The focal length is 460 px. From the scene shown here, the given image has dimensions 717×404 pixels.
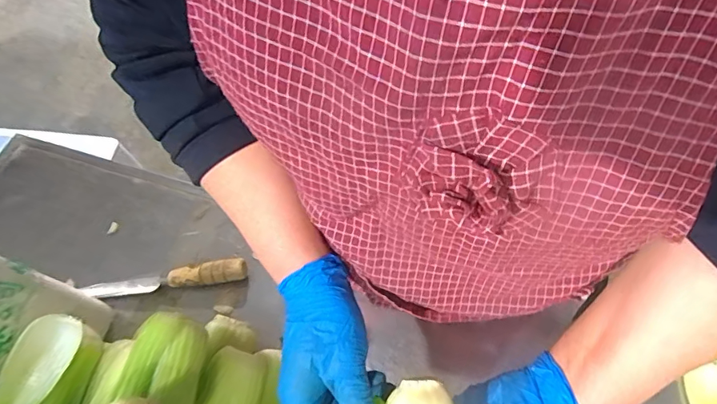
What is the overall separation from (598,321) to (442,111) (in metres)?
0.236

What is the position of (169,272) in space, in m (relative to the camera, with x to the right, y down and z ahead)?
(-0.217, 0.081, 0.577)

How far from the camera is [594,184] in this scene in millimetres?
192

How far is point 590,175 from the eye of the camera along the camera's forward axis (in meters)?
0.190

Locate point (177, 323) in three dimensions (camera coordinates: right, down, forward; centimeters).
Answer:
(-15.0, 10.1, 41.8)

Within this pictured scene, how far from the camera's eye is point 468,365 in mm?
517

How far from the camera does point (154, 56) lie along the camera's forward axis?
0.333 metres

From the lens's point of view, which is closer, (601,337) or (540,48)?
(540,48)

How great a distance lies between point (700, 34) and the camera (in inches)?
5.57

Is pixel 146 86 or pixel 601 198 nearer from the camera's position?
pixel 601 198

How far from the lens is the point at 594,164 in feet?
0.609

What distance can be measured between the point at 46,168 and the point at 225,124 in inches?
18.59

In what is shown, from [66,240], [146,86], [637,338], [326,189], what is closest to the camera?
[326,189]

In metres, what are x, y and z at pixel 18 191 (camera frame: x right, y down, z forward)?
(-0.447, -0.015, 0.680)

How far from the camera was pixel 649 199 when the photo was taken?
18.6cm

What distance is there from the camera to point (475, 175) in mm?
197

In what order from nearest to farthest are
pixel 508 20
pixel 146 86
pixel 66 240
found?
pixel 508 20 → pixel 146 86 → pixel 66 240

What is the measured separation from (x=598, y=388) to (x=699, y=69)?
0.795ft

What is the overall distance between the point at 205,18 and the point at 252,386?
356mm

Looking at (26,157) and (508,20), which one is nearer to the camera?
(508,20)

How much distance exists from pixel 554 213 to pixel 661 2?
100mm

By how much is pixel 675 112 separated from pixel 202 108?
29.5cm

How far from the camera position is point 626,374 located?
0.988ft
